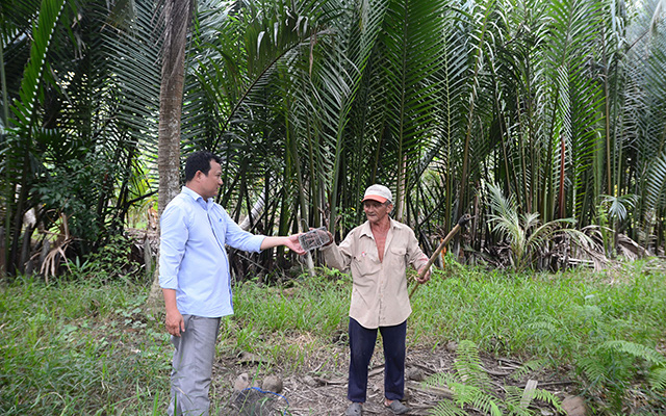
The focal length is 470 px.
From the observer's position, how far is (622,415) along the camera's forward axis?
2648 millimetres

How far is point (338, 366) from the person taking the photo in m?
3.41

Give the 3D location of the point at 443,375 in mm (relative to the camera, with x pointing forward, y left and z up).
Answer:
(2824, -668, -1012)

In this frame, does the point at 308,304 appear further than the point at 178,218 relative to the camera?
Yes

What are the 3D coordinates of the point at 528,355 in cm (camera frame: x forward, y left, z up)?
(353, -147, -111)

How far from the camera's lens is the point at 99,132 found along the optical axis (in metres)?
5.63

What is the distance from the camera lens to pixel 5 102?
4.71 m

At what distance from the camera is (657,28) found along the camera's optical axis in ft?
21.8

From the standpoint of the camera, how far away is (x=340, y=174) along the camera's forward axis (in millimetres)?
5852

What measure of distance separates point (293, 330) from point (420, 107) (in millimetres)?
3345

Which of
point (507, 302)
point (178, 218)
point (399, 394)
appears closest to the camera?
point (178, 218)

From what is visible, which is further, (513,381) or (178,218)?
(513,381)

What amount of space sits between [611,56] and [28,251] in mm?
7782

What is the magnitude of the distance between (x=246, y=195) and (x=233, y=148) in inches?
26.1

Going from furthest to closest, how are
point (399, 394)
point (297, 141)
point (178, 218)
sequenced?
point (297, 141) > point (399, 394) > point (178, 218)

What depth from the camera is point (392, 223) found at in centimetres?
281

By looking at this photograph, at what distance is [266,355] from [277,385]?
479 mm

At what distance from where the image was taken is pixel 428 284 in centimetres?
510

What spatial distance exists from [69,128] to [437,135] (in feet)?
15.0

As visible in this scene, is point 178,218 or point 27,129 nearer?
point 178,218

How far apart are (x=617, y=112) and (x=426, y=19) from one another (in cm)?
355

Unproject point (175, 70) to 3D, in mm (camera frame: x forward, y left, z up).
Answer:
(3910, 1315, 1150)

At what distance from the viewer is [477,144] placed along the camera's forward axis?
632 centimetres
